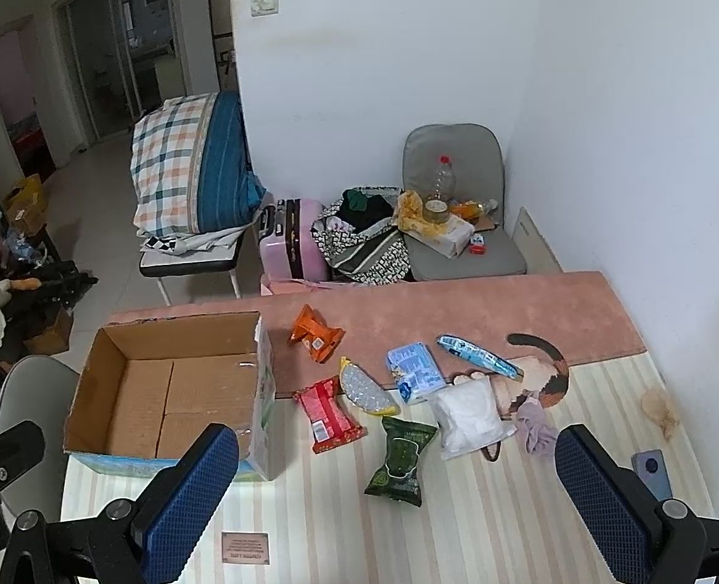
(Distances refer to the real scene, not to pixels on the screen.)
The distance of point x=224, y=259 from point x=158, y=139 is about 57.9 cm.
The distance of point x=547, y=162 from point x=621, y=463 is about 93.8 cm.
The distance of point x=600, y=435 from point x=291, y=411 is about 54.7 cm.
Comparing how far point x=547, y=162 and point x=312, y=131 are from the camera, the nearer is point x=547, y=162.
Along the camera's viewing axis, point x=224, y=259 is 134.6 cm out.
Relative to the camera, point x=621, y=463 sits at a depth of 49.7 cm.
